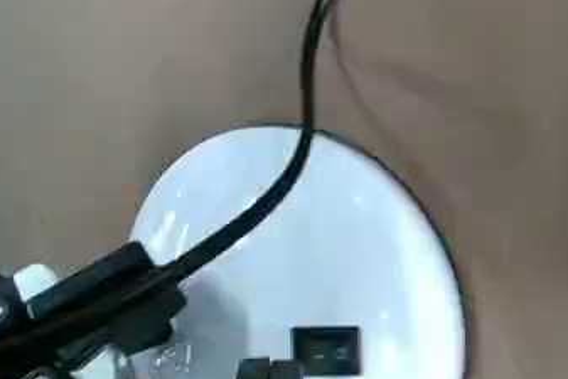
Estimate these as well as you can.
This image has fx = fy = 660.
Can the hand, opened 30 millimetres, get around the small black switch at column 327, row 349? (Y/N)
Y

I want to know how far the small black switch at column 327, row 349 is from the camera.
211 millimetres

